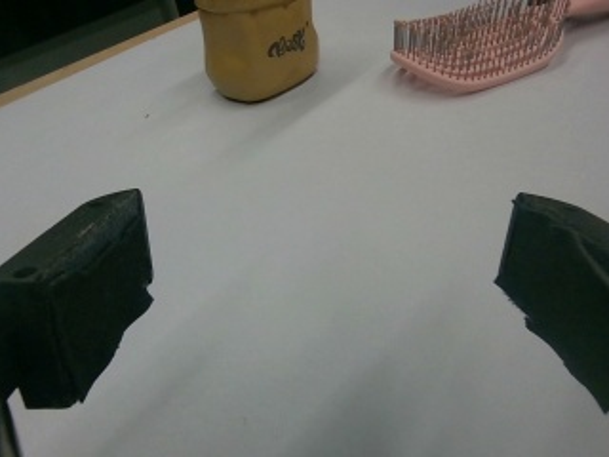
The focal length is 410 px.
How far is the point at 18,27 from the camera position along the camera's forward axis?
4.463ft

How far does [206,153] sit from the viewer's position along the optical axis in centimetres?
25.2

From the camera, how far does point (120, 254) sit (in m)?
0.08

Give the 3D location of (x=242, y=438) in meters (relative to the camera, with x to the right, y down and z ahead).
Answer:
(-0.019, 0.065, 0.127)

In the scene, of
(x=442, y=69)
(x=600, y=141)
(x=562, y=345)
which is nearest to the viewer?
(x=562, y=345)

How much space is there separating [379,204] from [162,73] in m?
0.26

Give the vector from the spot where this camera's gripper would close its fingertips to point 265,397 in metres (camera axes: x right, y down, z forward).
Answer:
(-0.021, 0.053, 0.024)

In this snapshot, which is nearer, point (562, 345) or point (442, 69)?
point (562, 345)

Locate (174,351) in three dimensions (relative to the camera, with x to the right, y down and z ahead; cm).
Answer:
(-4.8, 4.6, 15.2)

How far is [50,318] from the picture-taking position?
0.07m

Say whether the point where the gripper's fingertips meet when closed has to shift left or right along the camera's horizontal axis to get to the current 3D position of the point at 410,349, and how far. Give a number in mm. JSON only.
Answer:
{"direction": "right", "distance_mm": 28}

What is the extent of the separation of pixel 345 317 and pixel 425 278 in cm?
3.6

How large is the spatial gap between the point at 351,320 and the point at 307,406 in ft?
0.12

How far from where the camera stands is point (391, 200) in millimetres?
200

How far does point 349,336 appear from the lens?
14.9cm

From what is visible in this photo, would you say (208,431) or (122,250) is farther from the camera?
(208,431)

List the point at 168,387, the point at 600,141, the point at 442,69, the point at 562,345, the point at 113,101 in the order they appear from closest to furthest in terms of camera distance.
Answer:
1. the point at 562,345
2. the point at 168,387
3. the point at 600,141
4. the point at 442,69
5. the point at 113,101

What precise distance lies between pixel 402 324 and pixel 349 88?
0.19 m

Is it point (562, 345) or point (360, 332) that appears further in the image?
point (360, 332)

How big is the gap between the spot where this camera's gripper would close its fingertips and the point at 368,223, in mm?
81

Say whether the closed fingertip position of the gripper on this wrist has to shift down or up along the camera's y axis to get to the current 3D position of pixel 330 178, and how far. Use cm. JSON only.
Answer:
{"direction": "up", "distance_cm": 2.9}

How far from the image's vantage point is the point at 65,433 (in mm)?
134

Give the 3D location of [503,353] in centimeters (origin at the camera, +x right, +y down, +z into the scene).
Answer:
(6.6, 4.1, 13.7)

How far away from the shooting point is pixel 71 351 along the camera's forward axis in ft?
0.23

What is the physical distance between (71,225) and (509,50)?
0.958ft

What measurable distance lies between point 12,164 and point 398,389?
282mm

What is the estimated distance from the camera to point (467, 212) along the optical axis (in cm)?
18.8
